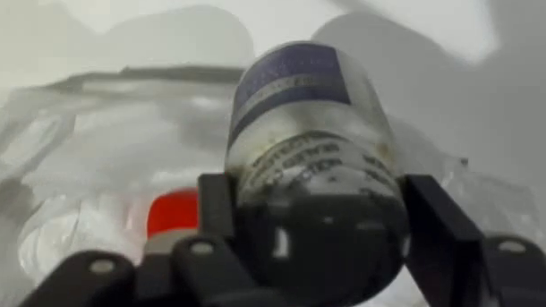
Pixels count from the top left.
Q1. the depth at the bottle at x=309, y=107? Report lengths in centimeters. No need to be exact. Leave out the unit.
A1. 16

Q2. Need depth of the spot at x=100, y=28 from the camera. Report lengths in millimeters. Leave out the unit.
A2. 300

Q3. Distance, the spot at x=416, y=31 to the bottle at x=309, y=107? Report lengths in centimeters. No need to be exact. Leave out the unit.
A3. 16

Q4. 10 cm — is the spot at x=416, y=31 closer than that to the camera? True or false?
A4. false

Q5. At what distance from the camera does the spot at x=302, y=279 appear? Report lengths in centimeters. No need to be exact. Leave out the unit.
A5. 15

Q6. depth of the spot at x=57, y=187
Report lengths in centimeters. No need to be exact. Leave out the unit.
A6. 30

